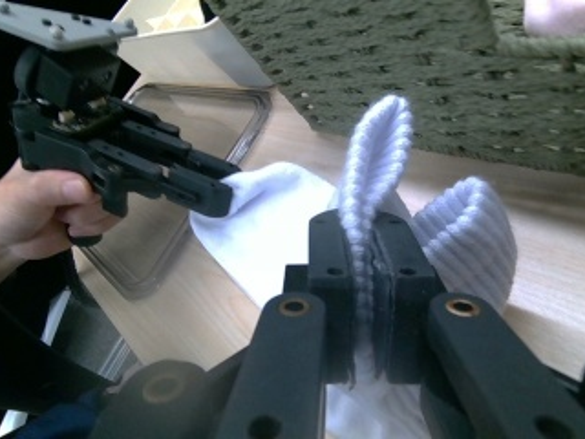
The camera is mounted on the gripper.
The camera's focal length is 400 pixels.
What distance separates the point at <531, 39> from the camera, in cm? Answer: About 12.3 centimetres from the camera.
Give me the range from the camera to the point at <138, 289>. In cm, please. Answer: Looks like 31.3 centimetres.
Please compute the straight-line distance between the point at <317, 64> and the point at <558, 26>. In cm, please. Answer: I get 12.1 centimetres.
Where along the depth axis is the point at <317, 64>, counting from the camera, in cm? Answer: 20.7 centimetres or so.
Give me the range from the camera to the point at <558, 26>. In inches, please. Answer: Somewhere near 7.3 inches.
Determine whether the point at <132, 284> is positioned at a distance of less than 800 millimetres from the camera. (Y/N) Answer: Y.
